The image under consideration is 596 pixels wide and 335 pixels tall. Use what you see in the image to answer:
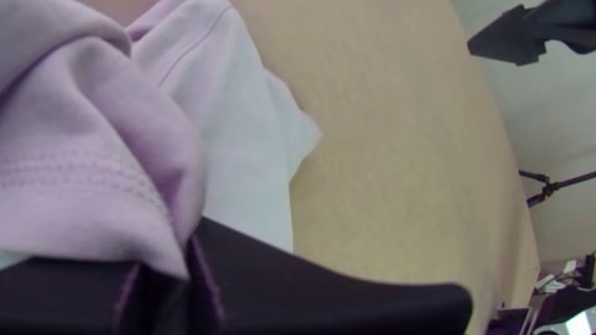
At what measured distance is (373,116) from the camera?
403 mm

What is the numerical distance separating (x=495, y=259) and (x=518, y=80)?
1.48m

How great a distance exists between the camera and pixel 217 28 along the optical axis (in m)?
0.20

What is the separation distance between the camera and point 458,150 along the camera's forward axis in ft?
1.70

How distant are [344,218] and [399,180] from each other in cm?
9.3

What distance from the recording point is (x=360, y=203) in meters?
0.37

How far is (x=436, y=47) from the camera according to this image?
21.31 inches

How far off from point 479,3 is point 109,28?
1.88 metres

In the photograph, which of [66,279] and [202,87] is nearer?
[66,279]

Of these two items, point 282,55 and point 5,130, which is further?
point 282,55

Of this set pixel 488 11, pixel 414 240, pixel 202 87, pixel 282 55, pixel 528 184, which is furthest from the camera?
pixel 528 184

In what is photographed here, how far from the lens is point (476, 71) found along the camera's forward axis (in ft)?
2.06

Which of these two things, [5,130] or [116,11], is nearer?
[5,130]

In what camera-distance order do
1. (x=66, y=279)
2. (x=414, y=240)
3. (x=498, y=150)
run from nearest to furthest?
(x=66, y=279), (x=414, y=240), (x=498, y=150)

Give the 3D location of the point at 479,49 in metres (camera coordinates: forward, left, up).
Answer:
(0.309, -0.151, 0.086)

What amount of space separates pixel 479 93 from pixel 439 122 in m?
0.17

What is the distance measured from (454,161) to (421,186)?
95 millimetres

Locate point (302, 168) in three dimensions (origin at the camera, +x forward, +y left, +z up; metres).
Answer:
(0.327, -0.004, -0.001)

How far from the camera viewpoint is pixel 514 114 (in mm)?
1825

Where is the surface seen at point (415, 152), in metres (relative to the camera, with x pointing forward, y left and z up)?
(0.444, -0.128, 0.013)

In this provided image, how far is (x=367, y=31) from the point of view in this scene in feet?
1.42

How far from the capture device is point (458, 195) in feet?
1.64

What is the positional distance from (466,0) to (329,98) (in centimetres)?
163.6
